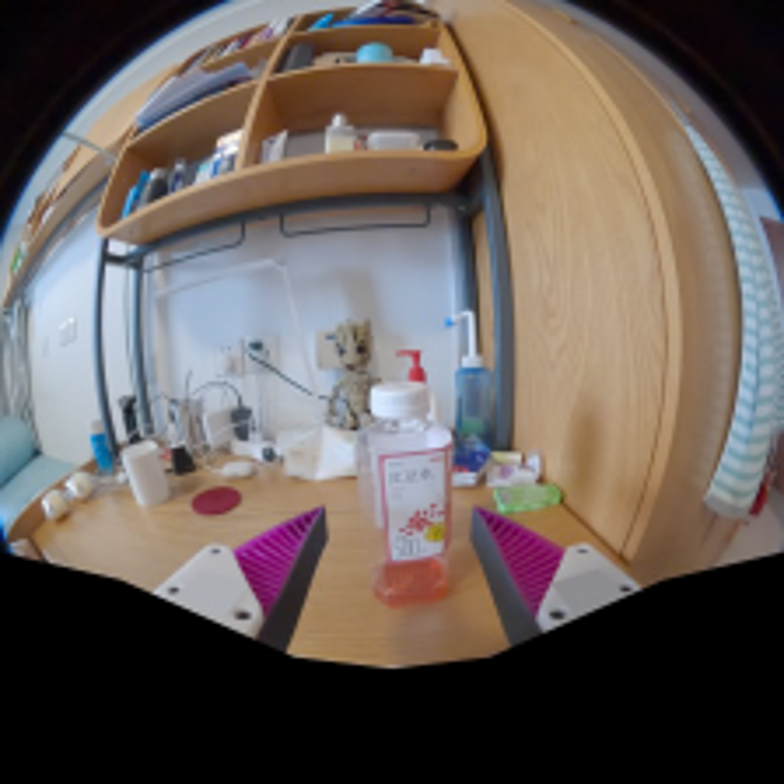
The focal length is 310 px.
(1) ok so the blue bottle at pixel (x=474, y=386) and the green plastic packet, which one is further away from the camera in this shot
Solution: The blue bottle
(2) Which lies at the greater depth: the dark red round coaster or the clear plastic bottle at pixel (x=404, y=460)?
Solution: The dark red round coaster
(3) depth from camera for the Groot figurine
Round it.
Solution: 0.56 m
